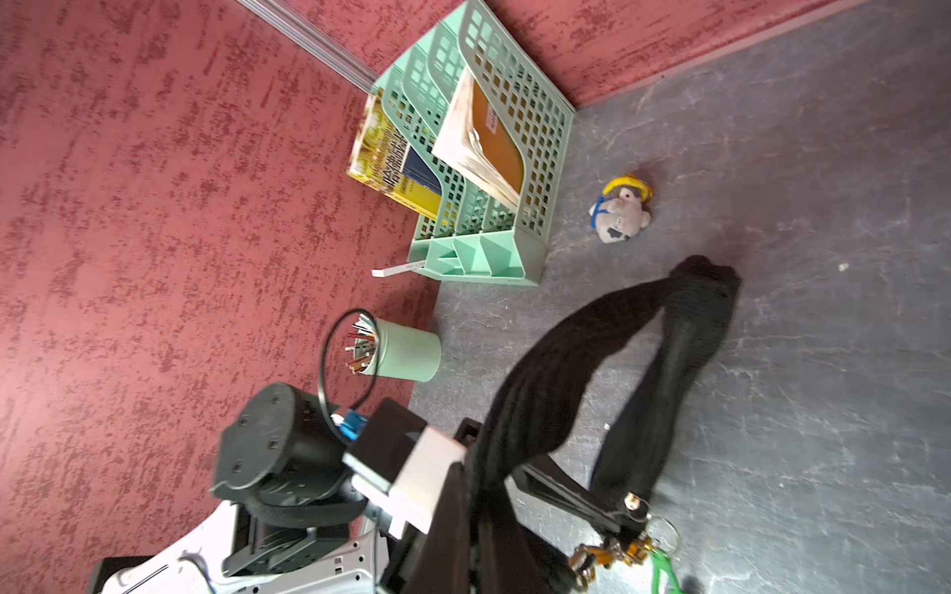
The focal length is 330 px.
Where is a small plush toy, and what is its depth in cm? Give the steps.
Location: (619, 211)
Edge pixels: (605, 187), (640, 231)
Apparent size = sqrt((640 - 605)**2 + (231 - 187)**2) = 56 px
True size ~ 7.6 cm
Depth = focal length * true size / apparent size = 330 * 7.6 / 56 = 44.8 cm
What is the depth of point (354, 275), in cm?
74.6
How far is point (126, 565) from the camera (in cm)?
30.6
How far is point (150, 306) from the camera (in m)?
0.540
